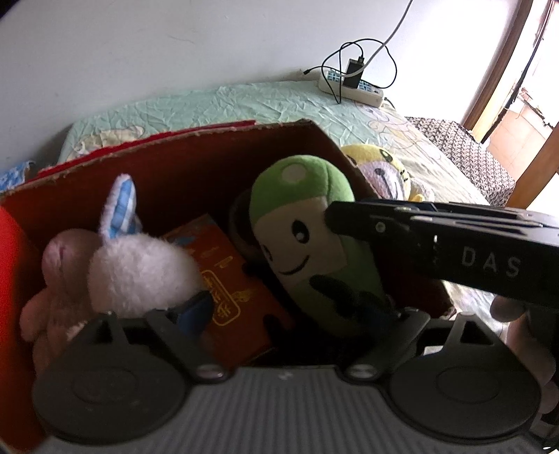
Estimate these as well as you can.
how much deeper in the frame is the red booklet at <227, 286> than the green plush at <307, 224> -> 49 mm
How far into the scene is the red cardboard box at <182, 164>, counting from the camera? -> 185 mm
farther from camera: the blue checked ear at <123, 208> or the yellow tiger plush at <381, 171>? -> The yellow tiger plush
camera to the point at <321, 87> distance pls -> 557 mm
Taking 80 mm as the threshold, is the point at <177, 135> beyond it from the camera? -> Yes
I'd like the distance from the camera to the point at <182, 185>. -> 199 mm
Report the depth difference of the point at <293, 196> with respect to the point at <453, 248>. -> 82 mm
